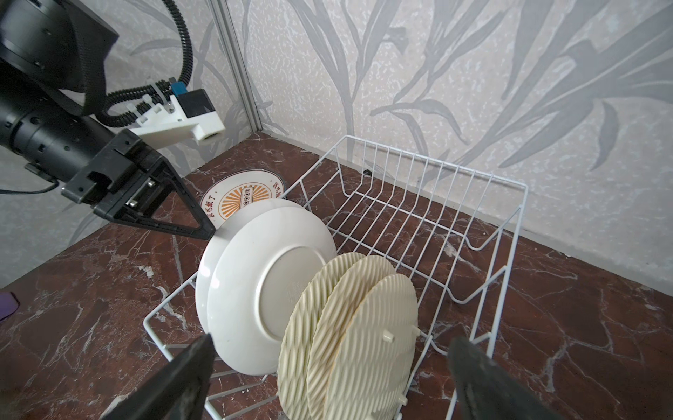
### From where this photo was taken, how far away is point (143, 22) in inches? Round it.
21

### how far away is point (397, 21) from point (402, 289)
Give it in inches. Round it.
17

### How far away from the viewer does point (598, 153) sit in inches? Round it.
14

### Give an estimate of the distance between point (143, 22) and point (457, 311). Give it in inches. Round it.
33

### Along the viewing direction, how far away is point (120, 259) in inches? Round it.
19

